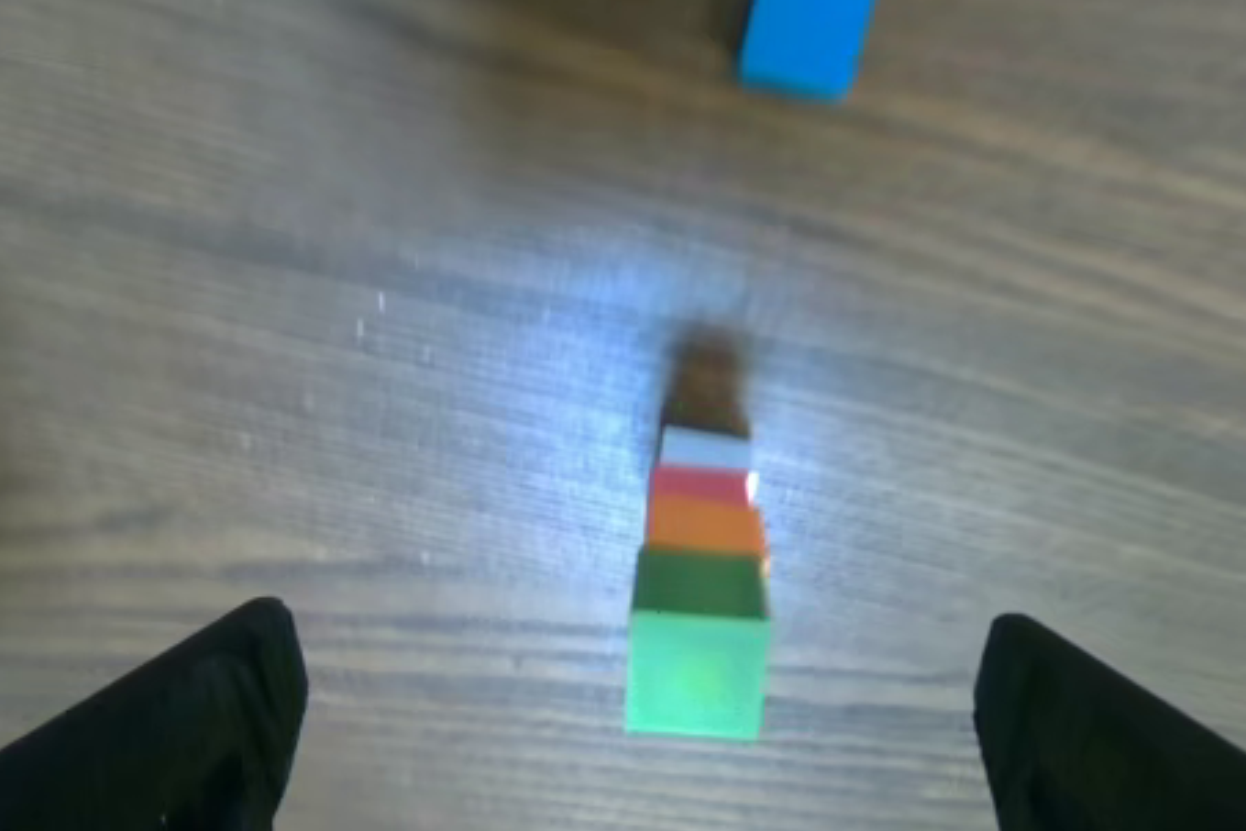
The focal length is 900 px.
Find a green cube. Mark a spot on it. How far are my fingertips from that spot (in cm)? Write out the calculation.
Where the fingertips would meet: at (637, 655), depth ≈ 9.9 cm
Green cube: at (702, 631), depth ≈ 16.1 cm
Ahead = object depth − fingertip depth = 16.1 − 9.9 = 6.2 cm
Right of the fingertips ≈ 1.2 cm
Down from the fingertips ≈ 1.5 cm
Distance = √(ahead² + right² + down²) = √(6.2² + 1.2² + 1.5²) = 6.5 cm
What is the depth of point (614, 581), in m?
0.275
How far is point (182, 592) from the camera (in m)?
0.283
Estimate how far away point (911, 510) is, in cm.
26.4
